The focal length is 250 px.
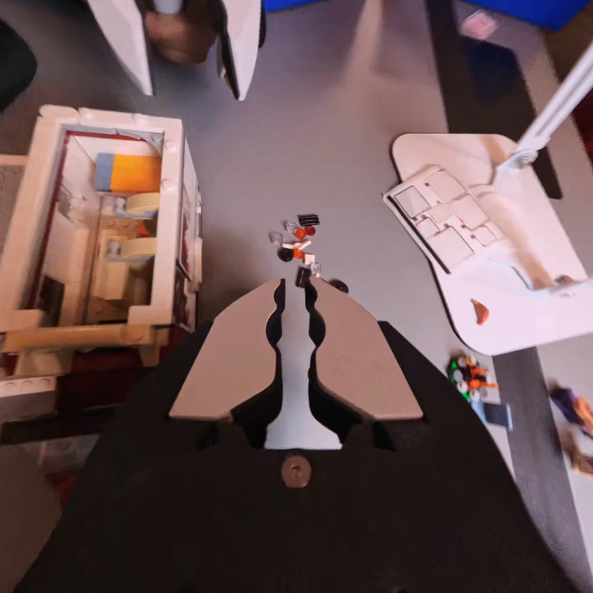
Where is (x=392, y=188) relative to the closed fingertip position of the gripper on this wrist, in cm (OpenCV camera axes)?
(9.3, -9.5, 9.5)

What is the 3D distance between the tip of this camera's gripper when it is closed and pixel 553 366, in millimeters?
243

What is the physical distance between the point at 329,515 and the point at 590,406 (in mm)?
297

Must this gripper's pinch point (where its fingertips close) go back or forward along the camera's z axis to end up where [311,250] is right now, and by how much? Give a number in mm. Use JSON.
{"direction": "forward", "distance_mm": 60}

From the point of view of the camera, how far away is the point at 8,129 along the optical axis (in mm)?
186

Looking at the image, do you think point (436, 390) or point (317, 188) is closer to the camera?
point (436, 390)

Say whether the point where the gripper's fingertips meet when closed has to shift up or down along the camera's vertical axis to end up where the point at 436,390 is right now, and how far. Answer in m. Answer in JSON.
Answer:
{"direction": "down", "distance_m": 0.035}

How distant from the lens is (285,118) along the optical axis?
0.24 m

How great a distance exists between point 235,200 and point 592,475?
0.34 meters

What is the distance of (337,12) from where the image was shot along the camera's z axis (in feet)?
1.00

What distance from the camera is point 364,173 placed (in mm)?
239

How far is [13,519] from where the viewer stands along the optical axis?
0.418 feet

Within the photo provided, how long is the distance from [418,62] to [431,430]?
42.1 cm

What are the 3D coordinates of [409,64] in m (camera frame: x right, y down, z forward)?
(0.137, -0.282, 0.302)

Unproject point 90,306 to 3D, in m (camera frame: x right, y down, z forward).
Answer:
(-0.114, 0.006, 0.138)

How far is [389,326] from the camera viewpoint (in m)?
0.09

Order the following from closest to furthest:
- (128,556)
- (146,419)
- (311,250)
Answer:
(128,556) → (146,419) → (311,250)

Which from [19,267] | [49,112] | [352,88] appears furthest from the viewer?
[352,88]

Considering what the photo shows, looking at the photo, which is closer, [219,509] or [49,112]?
[219,509]

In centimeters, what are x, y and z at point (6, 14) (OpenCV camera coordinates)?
(-24.9, -24.3, 21.4)

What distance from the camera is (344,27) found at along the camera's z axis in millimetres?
300

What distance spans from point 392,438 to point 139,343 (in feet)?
0.32

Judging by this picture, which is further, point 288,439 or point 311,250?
point 311,250

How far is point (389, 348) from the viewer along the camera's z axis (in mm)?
83

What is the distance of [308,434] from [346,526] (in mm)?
133

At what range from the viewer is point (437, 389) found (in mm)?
70

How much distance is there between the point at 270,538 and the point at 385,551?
1.9cm
